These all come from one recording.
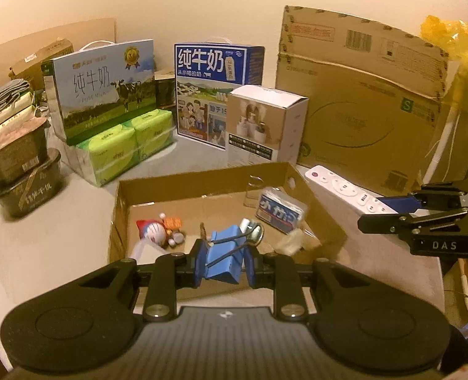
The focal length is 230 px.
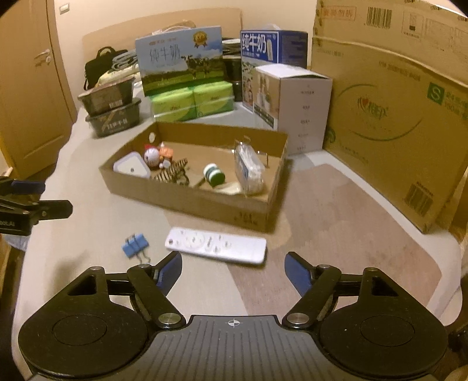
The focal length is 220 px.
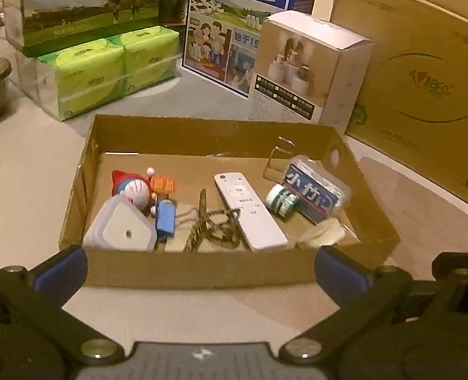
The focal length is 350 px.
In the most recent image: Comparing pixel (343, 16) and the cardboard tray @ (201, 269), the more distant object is pixel (343, 16).
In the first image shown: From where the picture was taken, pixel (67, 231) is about 35.0cm away.
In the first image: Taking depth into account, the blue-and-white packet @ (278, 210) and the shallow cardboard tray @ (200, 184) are 15.5cm apart.
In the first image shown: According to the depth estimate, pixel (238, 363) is 4.2cm from the camera.
